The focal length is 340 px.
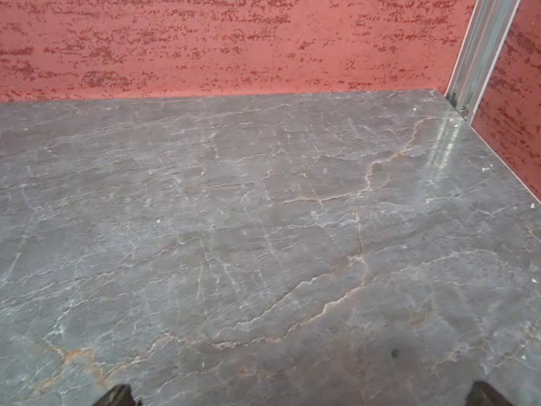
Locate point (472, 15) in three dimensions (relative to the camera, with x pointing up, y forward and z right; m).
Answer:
(0.215, 0.404, 0.251)

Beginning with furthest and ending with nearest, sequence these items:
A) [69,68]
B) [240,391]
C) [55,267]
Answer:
[69,68] → [55,267] → [240,391]

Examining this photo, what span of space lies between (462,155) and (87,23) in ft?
1.372

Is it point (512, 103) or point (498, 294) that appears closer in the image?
point (498, 294)

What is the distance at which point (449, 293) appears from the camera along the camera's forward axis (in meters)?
0.217

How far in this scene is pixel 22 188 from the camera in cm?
29.9

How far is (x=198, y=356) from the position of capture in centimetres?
19.3

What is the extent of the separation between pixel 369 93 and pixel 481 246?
0.239m

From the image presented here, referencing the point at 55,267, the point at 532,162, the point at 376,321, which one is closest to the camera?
the point at 376,321

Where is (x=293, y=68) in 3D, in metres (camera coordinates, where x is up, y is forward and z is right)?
(0.159, 0.434, 0.031)

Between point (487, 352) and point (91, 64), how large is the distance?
469 mm

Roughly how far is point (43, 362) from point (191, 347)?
79 millimetres

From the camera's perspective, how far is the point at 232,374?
0.610 ft

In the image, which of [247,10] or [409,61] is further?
[409,61]

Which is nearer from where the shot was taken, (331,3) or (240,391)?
(240,391)

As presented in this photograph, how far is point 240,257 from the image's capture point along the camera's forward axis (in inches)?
9.58

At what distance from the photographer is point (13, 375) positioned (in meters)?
0.190

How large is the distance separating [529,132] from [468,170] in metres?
0.127

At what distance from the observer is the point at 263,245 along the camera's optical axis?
0.820 ft

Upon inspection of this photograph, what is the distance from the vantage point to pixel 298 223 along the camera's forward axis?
0.872 ft

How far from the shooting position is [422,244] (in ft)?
0.812

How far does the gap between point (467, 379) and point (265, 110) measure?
12.10 inches

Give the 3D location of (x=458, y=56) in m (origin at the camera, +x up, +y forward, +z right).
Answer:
(0.180, 0.434, 0.250)
